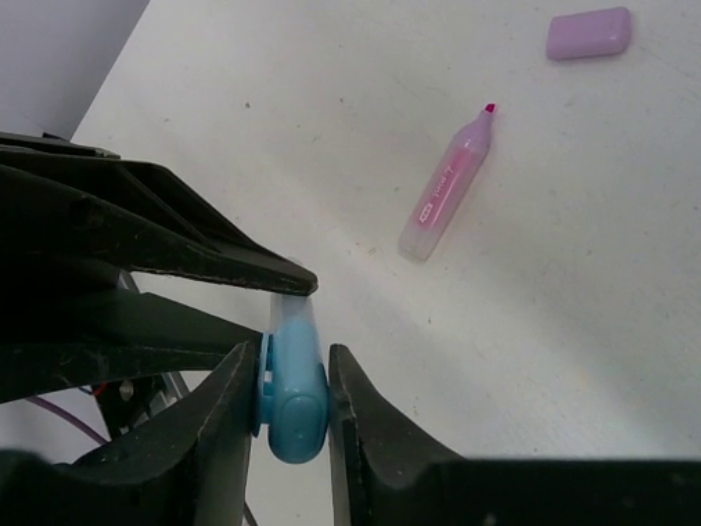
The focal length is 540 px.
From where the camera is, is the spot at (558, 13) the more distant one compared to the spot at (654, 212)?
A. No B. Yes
B

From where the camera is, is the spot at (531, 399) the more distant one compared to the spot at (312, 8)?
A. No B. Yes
A

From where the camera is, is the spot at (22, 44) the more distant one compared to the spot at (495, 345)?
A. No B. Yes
B

